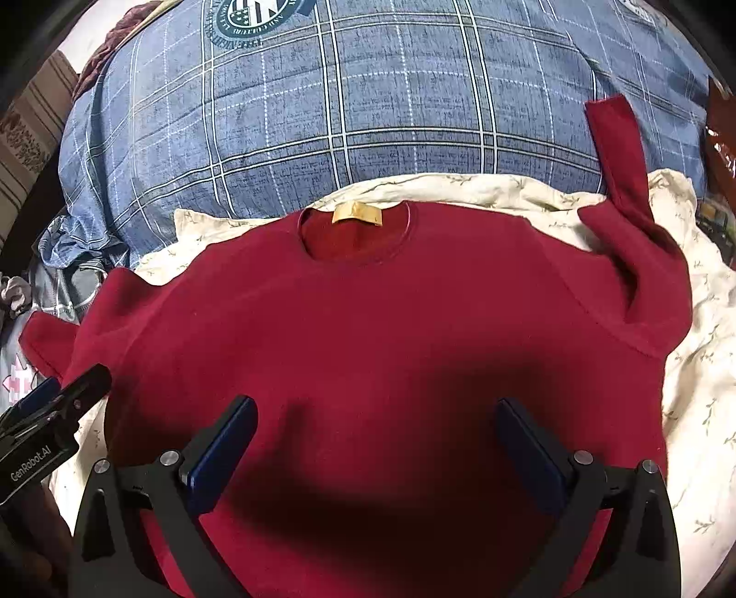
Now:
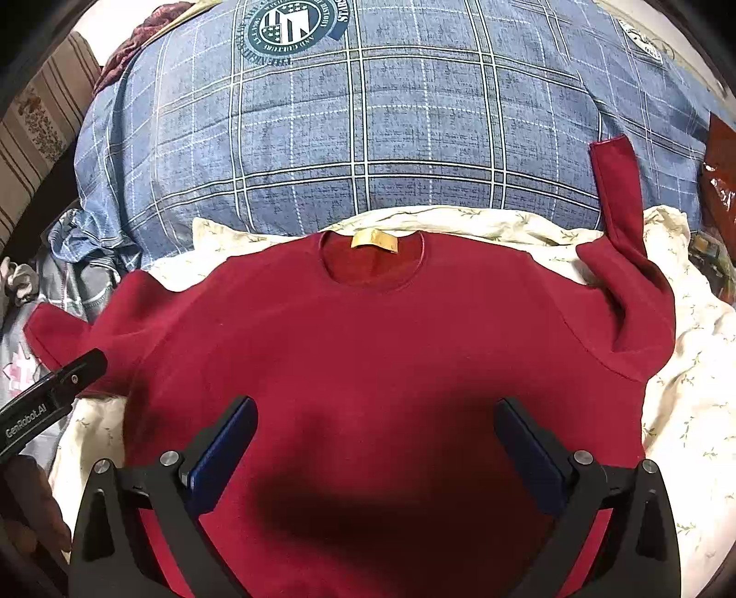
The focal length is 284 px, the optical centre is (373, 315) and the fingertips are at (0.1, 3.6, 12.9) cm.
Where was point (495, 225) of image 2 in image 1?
[487, 190]
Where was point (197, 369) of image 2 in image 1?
[172, 361]
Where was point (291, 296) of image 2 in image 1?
[267, 278]
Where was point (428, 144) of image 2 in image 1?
[409, 109]
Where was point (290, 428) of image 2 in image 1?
[278, 422]
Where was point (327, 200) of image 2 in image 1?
[306, 177]
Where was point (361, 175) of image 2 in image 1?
[340, 148]
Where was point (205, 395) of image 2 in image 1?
[185, 388]
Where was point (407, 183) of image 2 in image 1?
[389, 152]
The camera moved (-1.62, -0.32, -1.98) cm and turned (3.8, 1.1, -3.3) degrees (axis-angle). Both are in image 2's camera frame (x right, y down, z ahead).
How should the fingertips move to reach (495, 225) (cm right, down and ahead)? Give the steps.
Same point in image 1: (487, 190)
Lens distortion: too large to triangulate
Depth by eye ≈ 28.7 cm
Right of the camera ≈ 13.7 cm
Down from the camera ≈ -10.1 cm
From the fingertips = (right, down, depth) - fingertips = (13.7, -10.1, 28.7) - (0.1, 3.6, 12.9) = (13.6, -13.7, 15.8) cm
Would the fingertips close on that exact spot? no
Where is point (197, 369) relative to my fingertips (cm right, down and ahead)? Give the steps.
Same point in image 1: (172, 361)
Lens distortion: too large to triangulate
Depth by eye ≈ 16.0 cm
Right of the camera ≈ -11.7 cm
Down from the camera ≈ 3.6 cm
From the fingertips = (right, down, depth) - fingertips = (-11.7, 3.6, 16.0) - (0.1, 3.6, 12.9) = (-11.8, 0.0, 3.1) cm
Would the fingertips close on that exact spot? no
